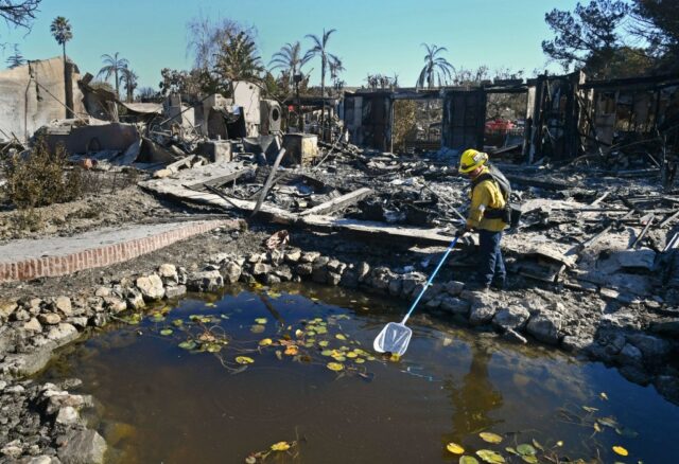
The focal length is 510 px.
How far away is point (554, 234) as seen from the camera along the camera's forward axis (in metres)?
7.50

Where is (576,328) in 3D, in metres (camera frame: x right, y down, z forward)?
(2.46, 1.01, 5.31)

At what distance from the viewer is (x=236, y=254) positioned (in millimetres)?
7402

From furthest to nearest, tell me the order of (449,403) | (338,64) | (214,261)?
(338,64)
(214,261)
(449,403)

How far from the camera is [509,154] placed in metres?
18.8

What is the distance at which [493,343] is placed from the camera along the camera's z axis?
5324 mm

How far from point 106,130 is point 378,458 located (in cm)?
1476

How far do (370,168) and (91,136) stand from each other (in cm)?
866

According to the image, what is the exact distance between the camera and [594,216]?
8.37 m

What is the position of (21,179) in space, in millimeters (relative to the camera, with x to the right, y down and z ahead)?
(-4938, -816, 7969)

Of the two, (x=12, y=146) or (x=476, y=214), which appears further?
(x=12, y=146)

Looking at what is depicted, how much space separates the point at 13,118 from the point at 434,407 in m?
20.2

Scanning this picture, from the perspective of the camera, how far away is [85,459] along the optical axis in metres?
3.26

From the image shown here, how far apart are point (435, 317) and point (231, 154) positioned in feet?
34.1

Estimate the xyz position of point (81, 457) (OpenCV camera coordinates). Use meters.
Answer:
(-1.64, 1.43, 3.26)

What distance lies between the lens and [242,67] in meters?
28.4

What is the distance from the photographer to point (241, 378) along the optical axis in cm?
452

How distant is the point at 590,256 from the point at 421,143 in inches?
695

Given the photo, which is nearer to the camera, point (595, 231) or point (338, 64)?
point (595, 231)

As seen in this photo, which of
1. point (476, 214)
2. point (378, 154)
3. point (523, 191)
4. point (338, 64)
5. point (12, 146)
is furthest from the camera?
point (338, 64)

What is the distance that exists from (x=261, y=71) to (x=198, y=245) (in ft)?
79.5

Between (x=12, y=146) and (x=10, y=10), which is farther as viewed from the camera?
(x=12, y=146)

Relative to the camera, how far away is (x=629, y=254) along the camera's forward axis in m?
6.31
